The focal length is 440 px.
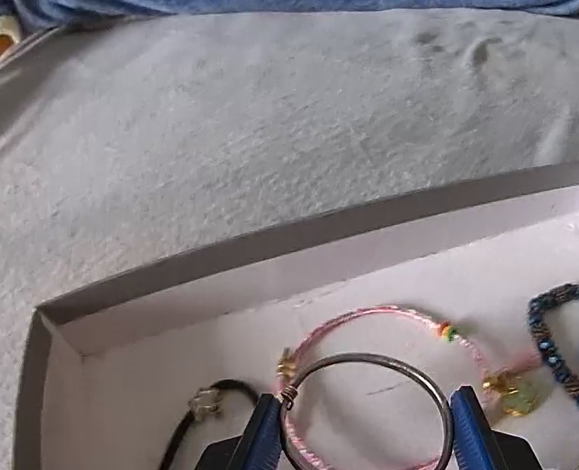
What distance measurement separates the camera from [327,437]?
0.452ft

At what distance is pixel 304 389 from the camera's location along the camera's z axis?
6.01 inches

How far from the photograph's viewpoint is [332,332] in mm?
169

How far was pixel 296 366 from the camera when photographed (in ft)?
0.522

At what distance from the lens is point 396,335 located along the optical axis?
16.4cm

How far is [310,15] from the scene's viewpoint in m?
0.557

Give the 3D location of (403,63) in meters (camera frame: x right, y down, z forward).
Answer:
(0.097, -0.160, 0.370)

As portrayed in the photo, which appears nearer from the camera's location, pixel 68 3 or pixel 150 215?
pixel 150 215

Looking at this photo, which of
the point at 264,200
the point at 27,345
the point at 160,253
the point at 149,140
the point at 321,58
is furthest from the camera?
the point at 321,58

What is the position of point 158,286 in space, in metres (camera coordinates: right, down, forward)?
(-0.052, 0.019, 0.165)

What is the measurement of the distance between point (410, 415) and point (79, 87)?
1.546 ft

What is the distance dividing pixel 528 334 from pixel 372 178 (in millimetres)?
127

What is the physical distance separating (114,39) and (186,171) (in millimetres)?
443

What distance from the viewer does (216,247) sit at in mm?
164

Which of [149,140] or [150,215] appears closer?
[150,215]

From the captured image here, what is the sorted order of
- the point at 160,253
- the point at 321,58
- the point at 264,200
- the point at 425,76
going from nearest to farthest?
the point at 160,253 → the point at 264,200 → the point at 425,76 → the point at 321,58

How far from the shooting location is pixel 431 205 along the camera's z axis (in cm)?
17.6

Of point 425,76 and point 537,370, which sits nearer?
point 537,370

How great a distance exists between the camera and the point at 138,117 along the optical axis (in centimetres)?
34.5

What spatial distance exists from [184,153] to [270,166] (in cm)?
6.6

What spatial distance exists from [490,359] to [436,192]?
0.236 ft

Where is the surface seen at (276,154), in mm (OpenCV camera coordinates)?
(-9, -51, 274)

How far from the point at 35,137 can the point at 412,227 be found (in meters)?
0.355
